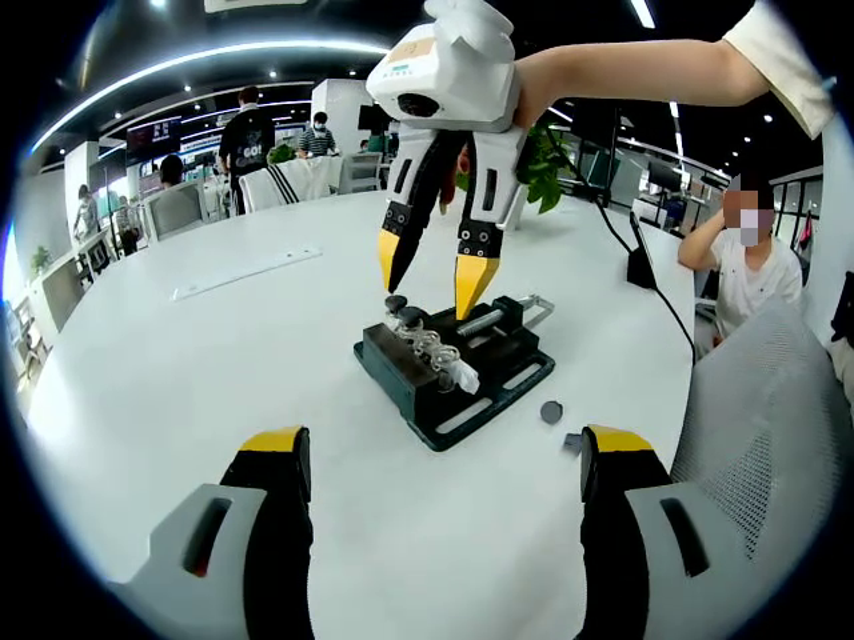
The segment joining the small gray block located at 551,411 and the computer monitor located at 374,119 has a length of 387.5 cm.
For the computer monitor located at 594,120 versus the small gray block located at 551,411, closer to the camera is the small gray block.
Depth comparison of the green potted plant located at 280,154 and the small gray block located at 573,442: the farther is the green potted plant.
